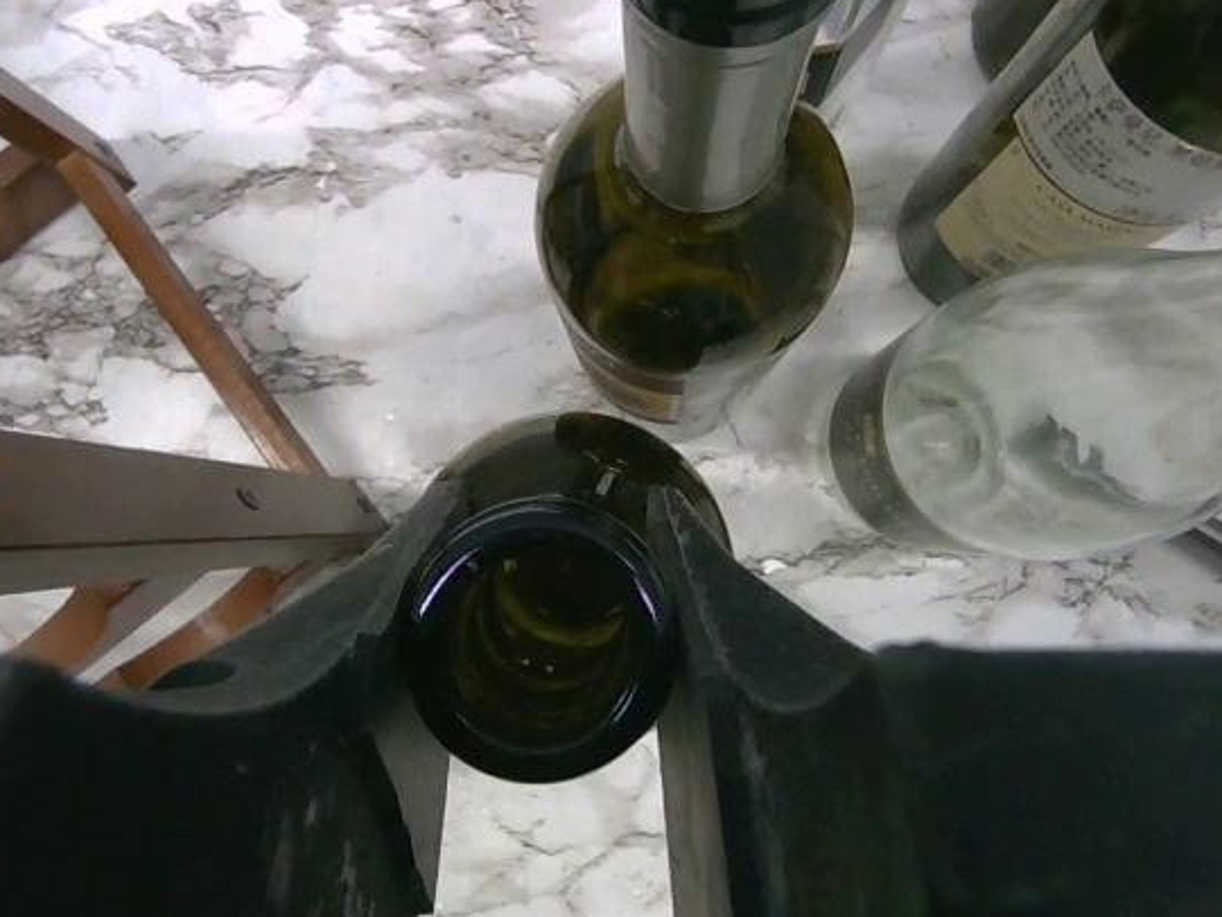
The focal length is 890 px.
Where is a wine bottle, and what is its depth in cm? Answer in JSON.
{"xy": [1092, 403], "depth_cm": 18.6}
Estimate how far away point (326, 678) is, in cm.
7.3
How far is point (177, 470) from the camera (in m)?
0.229
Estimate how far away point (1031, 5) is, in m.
0.339
